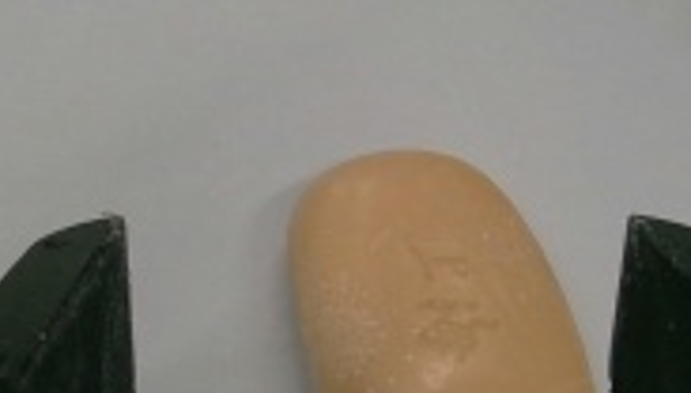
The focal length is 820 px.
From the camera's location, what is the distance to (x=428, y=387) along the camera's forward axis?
15.8 cm

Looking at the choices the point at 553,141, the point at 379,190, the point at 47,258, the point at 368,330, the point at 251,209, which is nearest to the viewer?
the point at 47,258

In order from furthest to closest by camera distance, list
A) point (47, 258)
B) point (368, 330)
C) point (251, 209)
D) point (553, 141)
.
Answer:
point (553, 141), point (251, 209), point (368, 330), point (47, 258)

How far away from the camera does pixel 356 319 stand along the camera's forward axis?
16.6 centimetres

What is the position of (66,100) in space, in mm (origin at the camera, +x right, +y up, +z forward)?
(-78, 27, 223)

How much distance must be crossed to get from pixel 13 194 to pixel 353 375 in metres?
0.10

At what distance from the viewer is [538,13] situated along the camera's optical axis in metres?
0.26

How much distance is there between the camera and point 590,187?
222 mm

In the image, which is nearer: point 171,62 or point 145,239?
point 145,239

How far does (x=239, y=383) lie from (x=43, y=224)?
6.5 cm

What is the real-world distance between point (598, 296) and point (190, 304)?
3.84 inches

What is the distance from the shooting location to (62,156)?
0.21 meters

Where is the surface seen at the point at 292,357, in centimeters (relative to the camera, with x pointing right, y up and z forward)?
(-1.2, -3.6, 18.4)

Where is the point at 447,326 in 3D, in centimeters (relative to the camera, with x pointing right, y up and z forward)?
(2.0, -2.6, 16.5)

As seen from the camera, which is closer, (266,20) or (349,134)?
(349,134)

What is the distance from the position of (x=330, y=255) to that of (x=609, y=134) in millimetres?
100

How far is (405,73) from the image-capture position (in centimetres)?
24.1

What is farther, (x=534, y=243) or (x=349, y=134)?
(x=349, y=134)

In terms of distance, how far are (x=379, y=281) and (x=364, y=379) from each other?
2.1 cm

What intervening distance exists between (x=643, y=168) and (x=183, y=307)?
129mm

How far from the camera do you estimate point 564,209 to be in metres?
0.22

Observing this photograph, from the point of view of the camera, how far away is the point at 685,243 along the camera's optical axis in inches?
3.61

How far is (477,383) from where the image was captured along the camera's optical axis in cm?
15.9
